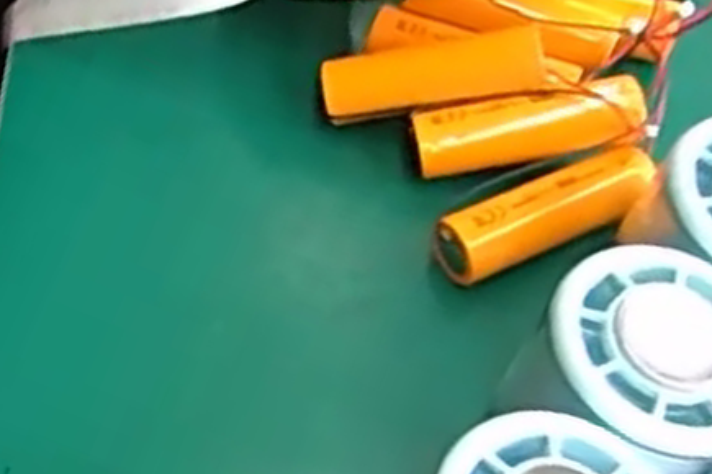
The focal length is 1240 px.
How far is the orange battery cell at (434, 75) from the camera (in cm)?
40.1
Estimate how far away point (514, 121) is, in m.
0.38
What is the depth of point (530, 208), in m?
0.37
